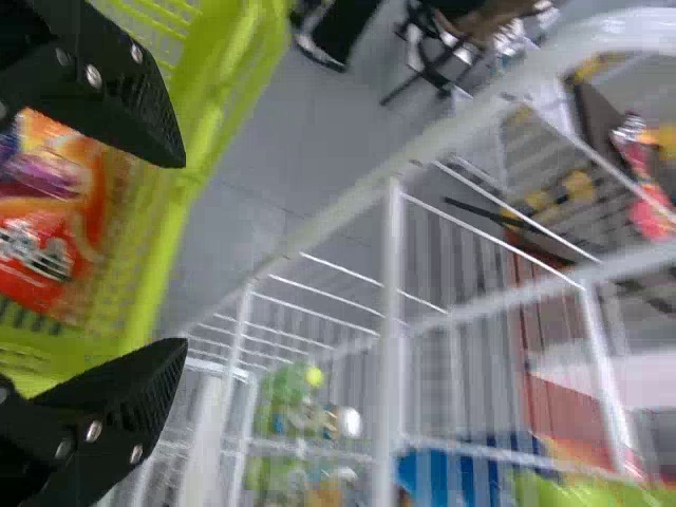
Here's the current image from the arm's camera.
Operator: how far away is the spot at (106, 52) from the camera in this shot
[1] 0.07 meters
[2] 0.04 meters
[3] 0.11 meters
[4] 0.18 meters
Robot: [3]
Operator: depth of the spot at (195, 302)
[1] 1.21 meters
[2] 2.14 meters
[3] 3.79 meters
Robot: [1]
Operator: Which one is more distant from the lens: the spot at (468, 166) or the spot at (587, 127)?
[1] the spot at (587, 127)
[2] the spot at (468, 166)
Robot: [2]
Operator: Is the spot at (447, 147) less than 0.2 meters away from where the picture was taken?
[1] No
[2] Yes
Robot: [1]
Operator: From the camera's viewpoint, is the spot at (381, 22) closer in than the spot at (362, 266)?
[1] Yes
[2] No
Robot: [2]
